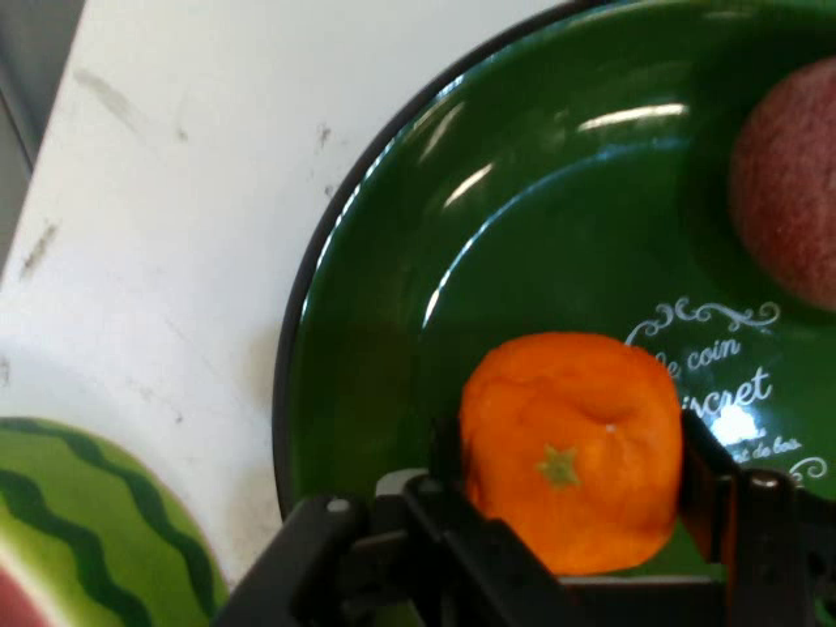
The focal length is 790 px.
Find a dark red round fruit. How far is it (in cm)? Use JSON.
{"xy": [785, 150], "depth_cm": 18.2}
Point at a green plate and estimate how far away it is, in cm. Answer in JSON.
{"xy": [544, 192], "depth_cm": 23.1}
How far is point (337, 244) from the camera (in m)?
0.215
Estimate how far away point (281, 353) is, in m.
0.216
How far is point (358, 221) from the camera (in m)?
0.216
